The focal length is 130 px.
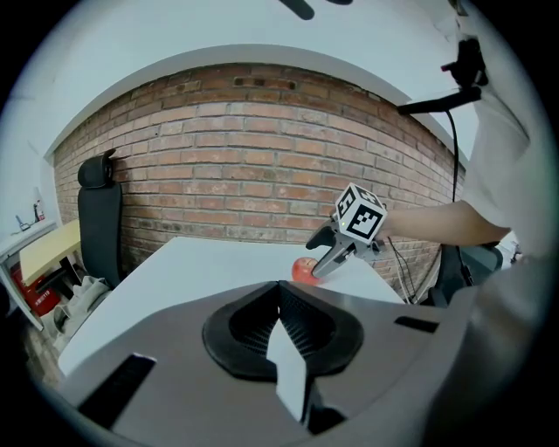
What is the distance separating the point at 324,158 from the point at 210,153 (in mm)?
425

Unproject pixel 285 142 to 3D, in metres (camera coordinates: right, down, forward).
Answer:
(0.025, -0.283, 0.434)

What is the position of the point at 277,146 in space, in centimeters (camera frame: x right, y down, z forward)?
(-0.3, -27.0, 43.6)

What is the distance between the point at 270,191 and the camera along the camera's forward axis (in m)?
0.490

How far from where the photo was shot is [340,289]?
329 mm

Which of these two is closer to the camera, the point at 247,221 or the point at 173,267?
the point at 173,267

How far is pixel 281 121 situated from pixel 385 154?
0.481 meters

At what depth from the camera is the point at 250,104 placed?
37.6 centimetres

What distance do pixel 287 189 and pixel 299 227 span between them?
16.6 cm

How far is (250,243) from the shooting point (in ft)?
1.803

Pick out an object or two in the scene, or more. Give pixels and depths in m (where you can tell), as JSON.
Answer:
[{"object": "apple", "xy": [303, 270], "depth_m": 0.307}, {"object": "black chair", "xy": [99, 219]}]

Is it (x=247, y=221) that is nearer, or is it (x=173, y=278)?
(x=173, y=278)

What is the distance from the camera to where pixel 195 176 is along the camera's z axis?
448 mm

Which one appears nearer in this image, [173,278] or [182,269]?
[173,278]

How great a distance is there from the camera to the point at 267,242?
1.831ft

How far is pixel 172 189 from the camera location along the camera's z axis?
1.483 feet

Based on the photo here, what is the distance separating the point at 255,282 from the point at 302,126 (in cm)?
54.4

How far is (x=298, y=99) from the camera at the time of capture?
378mm
